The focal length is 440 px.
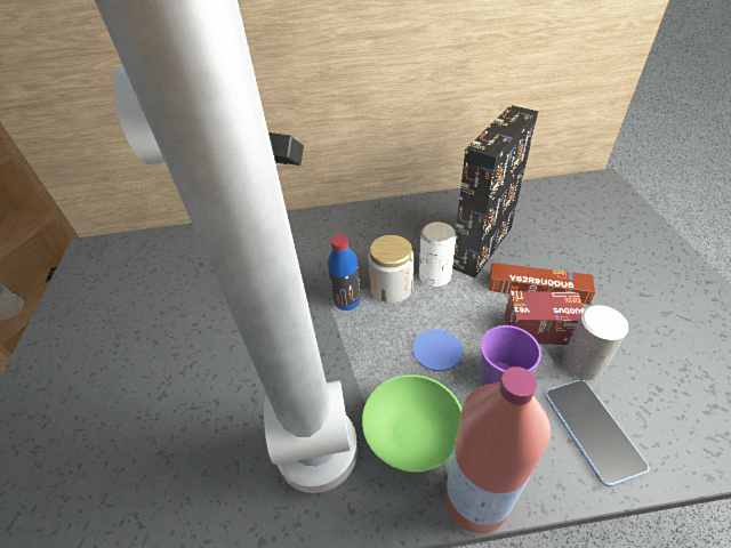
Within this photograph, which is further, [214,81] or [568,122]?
[568,122]

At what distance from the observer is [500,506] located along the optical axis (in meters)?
0.51

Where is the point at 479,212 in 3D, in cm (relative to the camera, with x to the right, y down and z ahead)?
(20.6, -11.1, 79.7)

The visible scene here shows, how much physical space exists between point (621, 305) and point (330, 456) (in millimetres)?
613

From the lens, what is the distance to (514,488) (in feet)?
1.53

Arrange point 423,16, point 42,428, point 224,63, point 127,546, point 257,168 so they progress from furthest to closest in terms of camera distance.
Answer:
1. point 423,16
2. point 42,428
3. point 127,546
4. point 257,168
5. point 224,63

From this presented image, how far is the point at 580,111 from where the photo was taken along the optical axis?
1.08 metres

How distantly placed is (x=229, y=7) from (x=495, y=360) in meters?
0.67

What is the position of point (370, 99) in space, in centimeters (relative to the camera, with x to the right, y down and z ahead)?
(1.2, -39.1, 98.6)

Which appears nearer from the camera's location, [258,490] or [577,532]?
[258,490]

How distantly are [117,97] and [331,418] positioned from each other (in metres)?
0.42

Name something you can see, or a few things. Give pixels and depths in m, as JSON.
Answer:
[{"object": "phone", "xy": [596, 433], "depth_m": 0.661}, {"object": "can", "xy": [436, 254], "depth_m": 0.829}, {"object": "box", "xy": [539, 281], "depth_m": 0.843}, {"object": "cup", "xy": [507, 352], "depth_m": 0.743}]

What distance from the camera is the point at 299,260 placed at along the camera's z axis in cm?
97.7

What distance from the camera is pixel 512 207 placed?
0.94 metres

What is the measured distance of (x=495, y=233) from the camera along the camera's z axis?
901 millimetres

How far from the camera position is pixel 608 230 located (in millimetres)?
990

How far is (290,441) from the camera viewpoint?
21.87 inches

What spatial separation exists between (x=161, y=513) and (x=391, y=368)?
1.329ft
